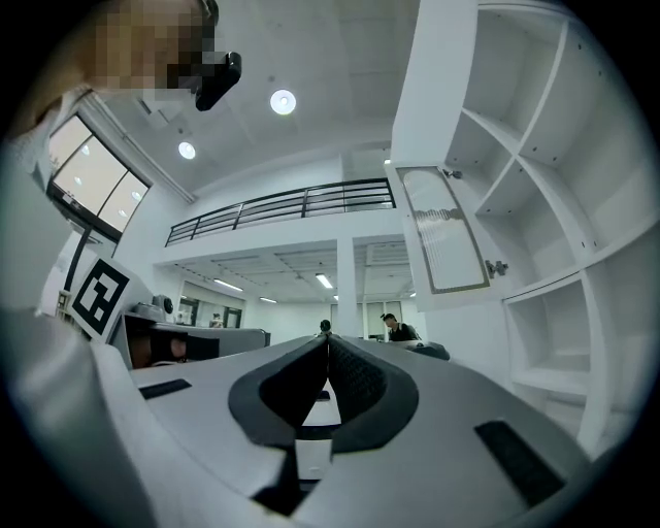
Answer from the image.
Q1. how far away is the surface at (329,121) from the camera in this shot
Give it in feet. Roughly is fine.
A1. 10

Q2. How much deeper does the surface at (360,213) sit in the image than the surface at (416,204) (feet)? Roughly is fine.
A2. 5

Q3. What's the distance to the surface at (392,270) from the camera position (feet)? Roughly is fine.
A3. 12

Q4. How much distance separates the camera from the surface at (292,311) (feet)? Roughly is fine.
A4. 19

